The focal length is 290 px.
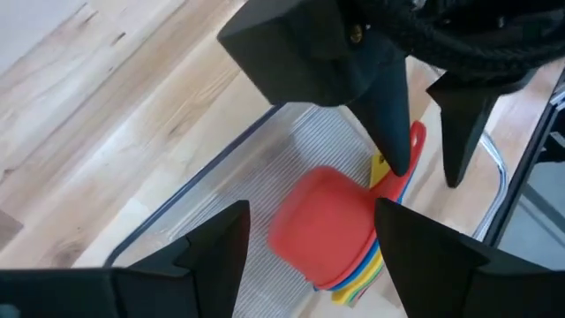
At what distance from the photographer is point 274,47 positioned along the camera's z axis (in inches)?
3.73

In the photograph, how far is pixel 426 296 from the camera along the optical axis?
0.240 ft

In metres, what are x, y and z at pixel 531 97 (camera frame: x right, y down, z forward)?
(0.324, -0.085, 0.371)

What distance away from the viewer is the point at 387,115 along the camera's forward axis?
16.0cm

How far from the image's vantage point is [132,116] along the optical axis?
238 mm

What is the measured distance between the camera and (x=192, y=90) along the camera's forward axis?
254 millimetres

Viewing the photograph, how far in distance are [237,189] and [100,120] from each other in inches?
4.94

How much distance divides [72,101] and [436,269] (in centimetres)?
27.2

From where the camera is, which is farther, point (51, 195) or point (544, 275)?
point (51, 195)

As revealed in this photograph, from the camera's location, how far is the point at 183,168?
24.4 cm

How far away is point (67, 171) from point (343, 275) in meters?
0.222

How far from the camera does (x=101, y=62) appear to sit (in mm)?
236

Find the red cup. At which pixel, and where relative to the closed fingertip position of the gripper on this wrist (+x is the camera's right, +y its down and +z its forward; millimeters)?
(322,222), offset (15, 21, 83)

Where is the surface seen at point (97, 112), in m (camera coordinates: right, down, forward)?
(-0.153, -0.040, 0.231)

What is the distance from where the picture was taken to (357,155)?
0.954ft

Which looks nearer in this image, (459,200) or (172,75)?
(172,75)

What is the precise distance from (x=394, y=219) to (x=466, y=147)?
0.267ft

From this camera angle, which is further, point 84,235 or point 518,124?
point 518,124
